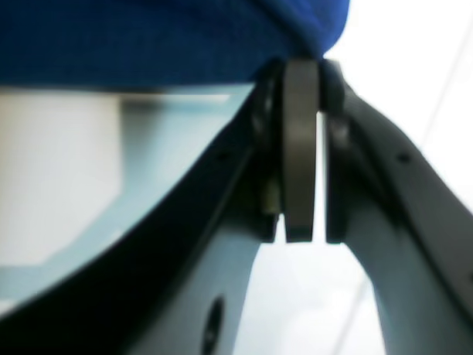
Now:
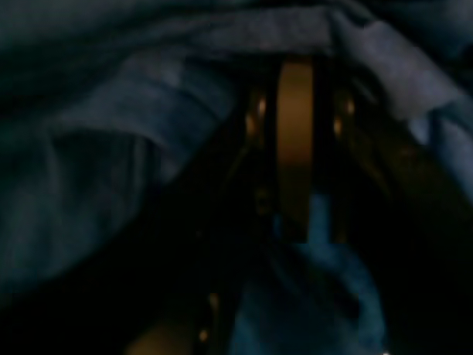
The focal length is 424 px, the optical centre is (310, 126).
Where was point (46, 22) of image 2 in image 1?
out of view
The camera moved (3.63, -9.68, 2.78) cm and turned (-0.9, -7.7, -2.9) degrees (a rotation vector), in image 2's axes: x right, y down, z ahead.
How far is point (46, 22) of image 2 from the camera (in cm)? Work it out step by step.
Same point in image 1: out of view, so can't triangulate
Depth: about 9.8 cm
